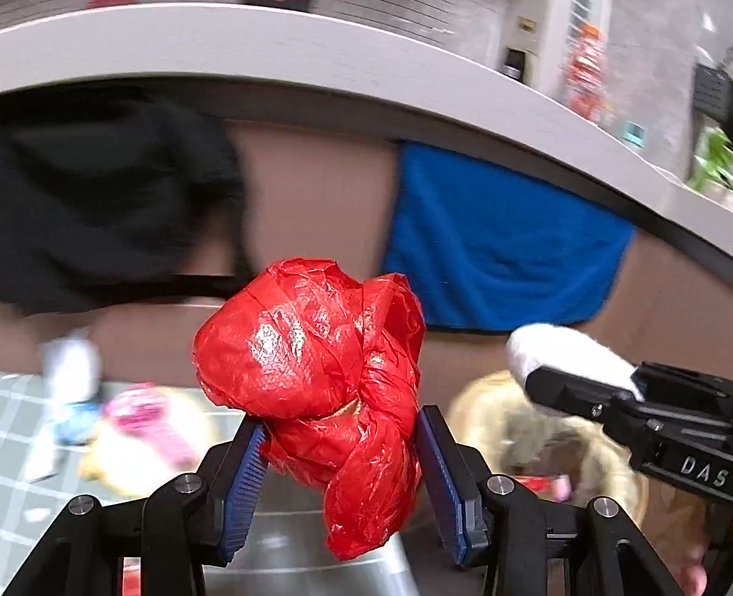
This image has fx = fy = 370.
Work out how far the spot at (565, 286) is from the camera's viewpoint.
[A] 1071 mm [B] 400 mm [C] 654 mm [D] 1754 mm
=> [B] 400 mm
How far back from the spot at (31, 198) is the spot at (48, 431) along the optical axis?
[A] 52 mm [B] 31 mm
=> [B] 31 mm
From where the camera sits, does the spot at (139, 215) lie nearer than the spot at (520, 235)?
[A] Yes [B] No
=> [A] Yes
